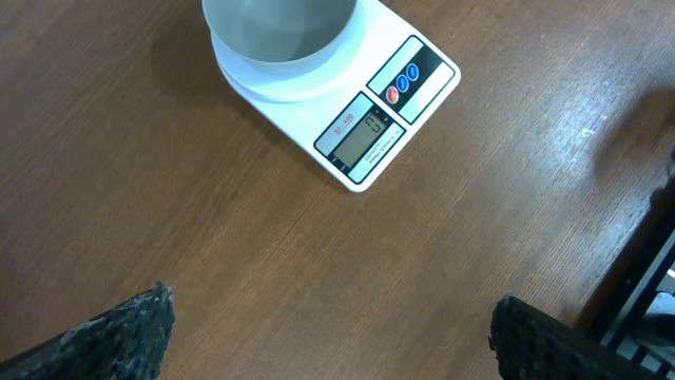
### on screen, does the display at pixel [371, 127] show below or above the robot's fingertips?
The display at pixel [371, 127] appears above the robot's fingertips in the picture.

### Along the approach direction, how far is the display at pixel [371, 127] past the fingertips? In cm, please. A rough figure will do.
Looking down the gripper's axis, the fingertips are behind the display at pixel [371, 127] by 23cm.

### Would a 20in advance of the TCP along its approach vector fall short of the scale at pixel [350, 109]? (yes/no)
no

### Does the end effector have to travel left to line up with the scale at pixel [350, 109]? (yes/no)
no

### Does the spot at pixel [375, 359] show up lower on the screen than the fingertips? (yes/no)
Yes.

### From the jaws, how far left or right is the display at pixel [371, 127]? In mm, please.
The left-right offset of the display at pixel [371, 127] with respect to the end effector is 30mm right.

